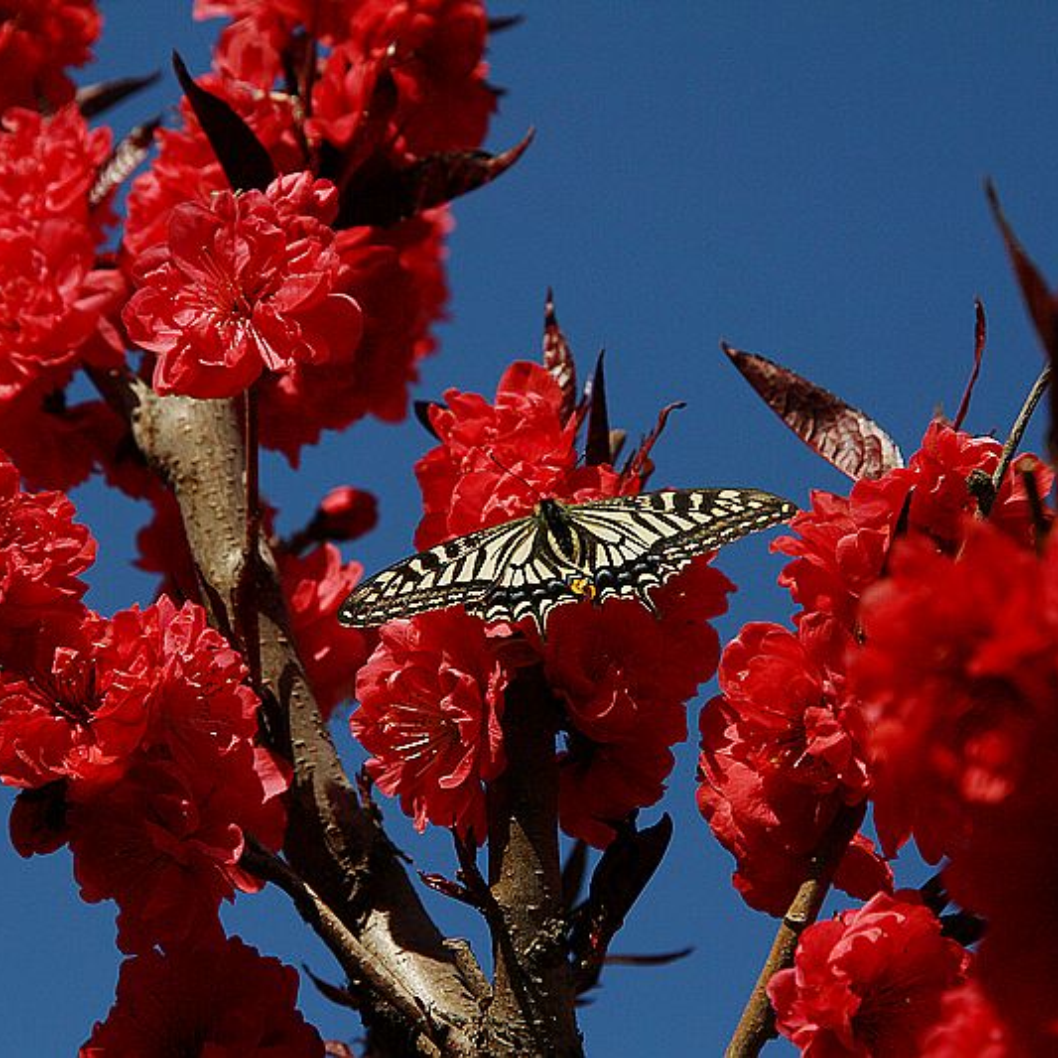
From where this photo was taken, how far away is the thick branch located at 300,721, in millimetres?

Its depth is about 543 millimetres.

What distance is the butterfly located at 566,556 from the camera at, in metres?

0.494 metres.

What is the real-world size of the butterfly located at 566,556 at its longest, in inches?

About 3.7 inches, I think.

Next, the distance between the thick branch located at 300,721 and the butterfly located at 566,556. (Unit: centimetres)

Best guess: 8.4 centimetres.

